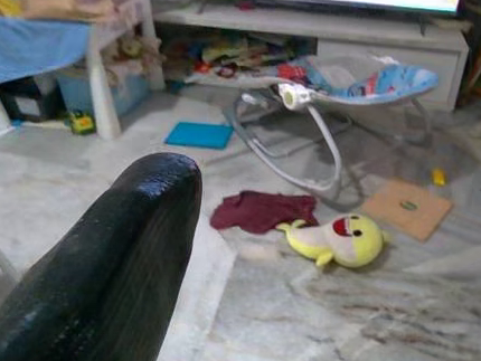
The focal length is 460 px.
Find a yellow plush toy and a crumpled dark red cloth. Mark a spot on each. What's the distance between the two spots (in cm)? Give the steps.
Yellow plush toy: pixel (338, 240), depth ≈ 106.4 cm
Crumpled dark red cloth: pixel (253, 210), depth ≈ 123.4 cm
Difference across the image ≈ 22.3 cm
Depth difference = 123.4 - 106.4 = 17.0 cm
Straight-line distance = √(difference across the image² + depth difference²) = √(22.3² + 17.0²) = 28.0 cm
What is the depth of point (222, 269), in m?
1.07
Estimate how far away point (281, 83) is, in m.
1.29
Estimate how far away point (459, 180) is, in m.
1.41
